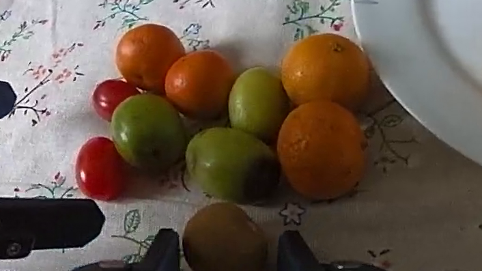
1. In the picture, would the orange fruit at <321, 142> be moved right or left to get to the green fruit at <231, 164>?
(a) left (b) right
(a) left
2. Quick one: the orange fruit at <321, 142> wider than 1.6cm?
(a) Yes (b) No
(a) Yes
